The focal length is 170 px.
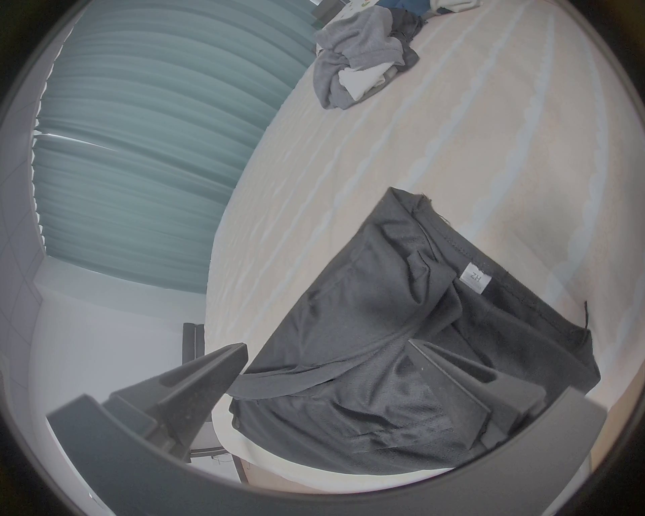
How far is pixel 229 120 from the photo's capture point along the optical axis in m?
1.008

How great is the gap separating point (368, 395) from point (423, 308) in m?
0.086

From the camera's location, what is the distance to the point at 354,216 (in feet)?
0.666

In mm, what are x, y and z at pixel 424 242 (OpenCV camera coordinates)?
(85, -13, 131)

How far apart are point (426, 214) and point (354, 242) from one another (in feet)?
0.251

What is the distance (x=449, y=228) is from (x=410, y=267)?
47mm

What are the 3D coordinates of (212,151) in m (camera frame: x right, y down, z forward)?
(-0.891, -0.867, 1.122)

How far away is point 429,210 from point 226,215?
49.24 inches

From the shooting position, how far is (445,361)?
59 mm

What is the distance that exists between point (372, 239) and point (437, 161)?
4.03 inches

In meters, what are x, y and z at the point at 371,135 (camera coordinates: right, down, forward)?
(0.069, -0.172, 0.210)

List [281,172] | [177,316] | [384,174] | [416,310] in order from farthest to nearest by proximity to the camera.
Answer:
[177,316]
[281,172]
[384,174]
[416,310]

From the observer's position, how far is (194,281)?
1.995 m

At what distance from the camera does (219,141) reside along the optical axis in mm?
1092

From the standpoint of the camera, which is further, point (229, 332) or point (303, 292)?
point (229, 332)

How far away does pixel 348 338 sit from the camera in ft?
0.483

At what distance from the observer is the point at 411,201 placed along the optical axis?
145mm

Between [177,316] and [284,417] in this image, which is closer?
[284,417]

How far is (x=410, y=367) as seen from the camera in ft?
0.346

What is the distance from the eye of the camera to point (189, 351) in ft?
5.337

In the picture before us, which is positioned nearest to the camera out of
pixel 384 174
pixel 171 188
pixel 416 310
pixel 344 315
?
pixel 416 310

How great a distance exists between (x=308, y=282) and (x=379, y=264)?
0.397 ft

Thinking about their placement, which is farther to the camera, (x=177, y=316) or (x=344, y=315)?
(x=177, y=316)
